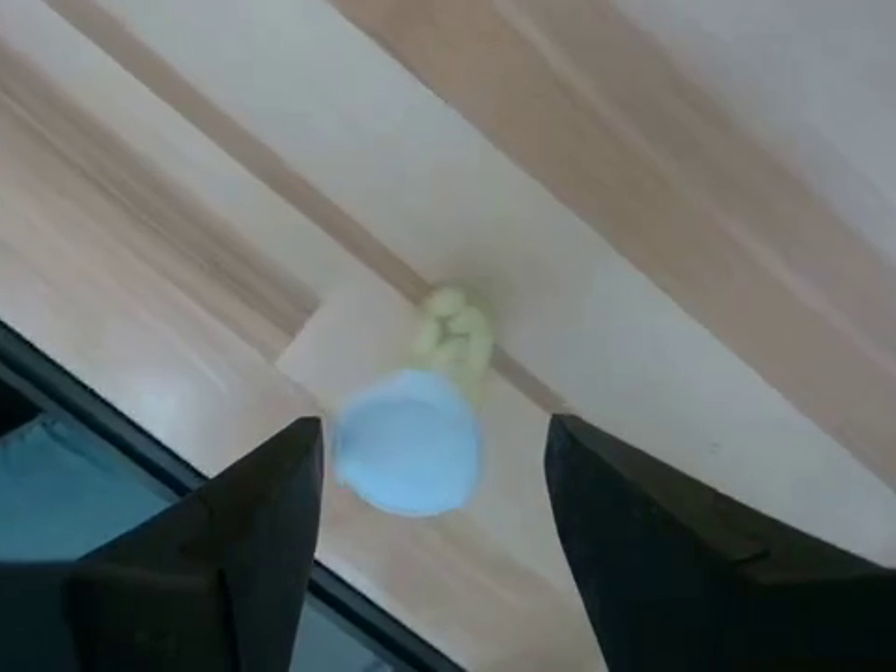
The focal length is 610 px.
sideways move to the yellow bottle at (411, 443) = Left 0.5 centimetres
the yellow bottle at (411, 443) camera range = 11.0 centimetres
